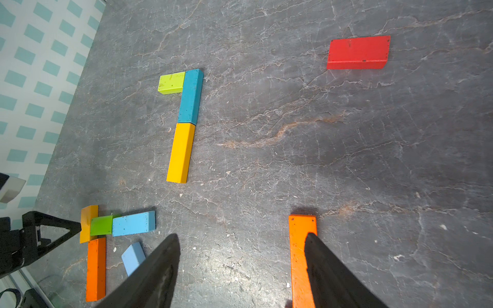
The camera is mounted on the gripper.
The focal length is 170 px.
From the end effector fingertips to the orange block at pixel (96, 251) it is 358 millimeters.
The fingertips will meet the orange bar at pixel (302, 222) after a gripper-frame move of 65 millimeters right, 65 millimeters down and 75 millimeters forward.
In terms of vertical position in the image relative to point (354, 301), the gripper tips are further up.
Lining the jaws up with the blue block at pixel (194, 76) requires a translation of 85 millimeters left and 60 millimeters up.
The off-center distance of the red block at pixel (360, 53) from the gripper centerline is 136 millimeters right.
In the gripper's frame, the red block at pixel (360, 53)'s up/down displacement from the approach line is 92 millimeters up.
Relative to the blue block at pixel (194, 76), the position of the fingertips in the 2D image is lower.
